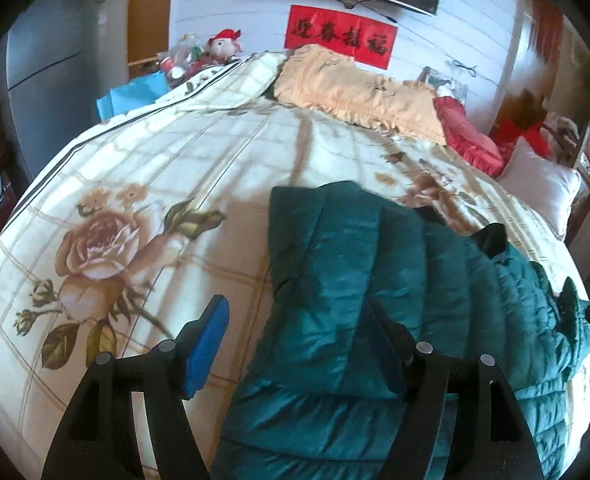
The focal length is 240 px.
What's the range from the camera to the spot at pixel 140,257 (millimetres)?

215 mm.

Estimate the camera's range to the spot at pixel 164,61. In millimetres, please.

692 mm.

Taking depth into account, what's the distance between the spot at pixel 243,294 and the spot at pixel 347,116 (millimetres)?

759 mm.

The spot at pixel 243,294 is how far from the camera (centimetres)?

20.8 cm.

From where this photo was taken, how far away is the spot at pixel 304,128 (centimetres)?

46.8 cm.

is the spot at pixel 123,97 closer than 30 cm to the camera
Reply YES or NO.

NO.

